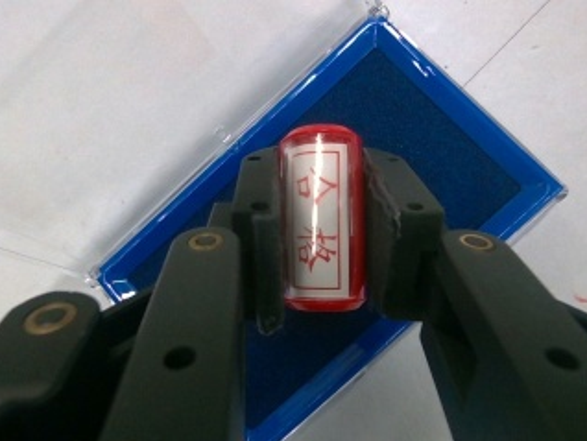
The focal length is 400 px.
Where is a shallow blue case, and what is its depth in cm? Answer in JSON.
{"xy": [373, 89], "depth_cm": 13.3}
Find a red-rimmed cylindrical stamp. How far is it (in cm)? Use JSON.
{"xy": [320, 150], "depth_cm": 10.3}
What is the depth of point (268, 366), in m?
0.13
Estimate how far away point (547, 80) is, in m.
0.14
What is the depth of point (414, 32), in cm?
14.7
